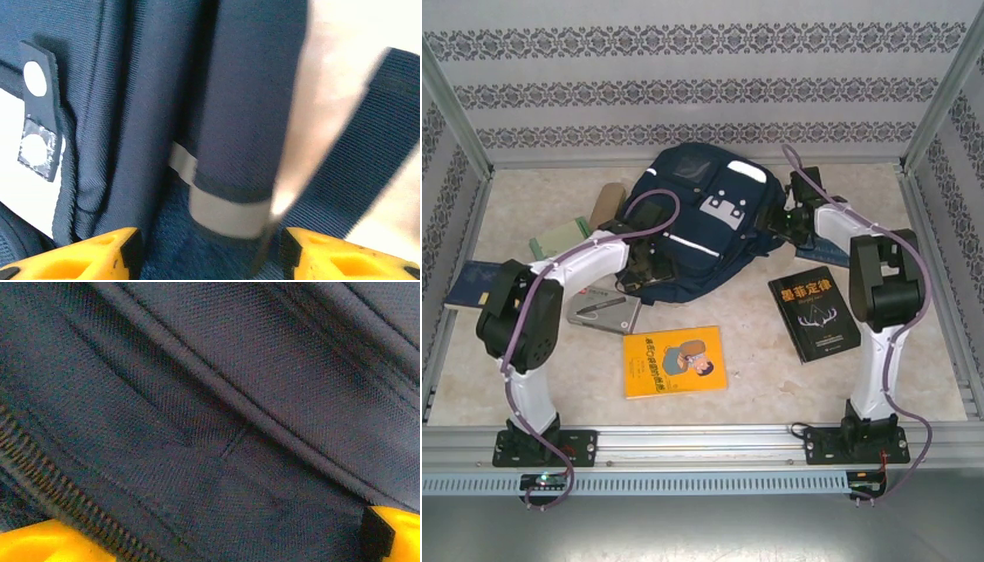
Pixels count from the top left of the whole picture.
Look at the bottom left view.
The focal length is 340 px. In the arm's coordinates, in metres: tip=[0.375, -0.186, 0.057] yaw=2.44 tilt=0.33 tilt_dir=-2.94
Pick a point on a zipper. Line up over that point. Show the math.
Zipper: at (79, 510)
Where the gripper would land: (249, 521)
Offset right in the image ≈ -0.039 m
Offset up in the image ≈ 0.015 m
Image right, in the arm's axes = (cos(yaw), sin(yaw)) = (cos(2.44), sin(2.44)) = (-0.764, 0.645)
Image up, in the arm's axes = (-sin(yaw), cos(yaw)) = (-0.645, -0.764)
Move = offset right × image right + offset up × image up = -0.039 × (-0.764, 0.645) + 0.015 × (-0.645, -0.764) = (0.020, -0.037) m
Goal = tip + move = (0.375, -0.186) + (0.020, -0.037) = (0.395, -0.223) m
Length of the move = √(0.020² + (-0.037)²) = 0.042 m
Lined up before the move (within 0.02 m)? 0.042 ≥ 0.02, so no
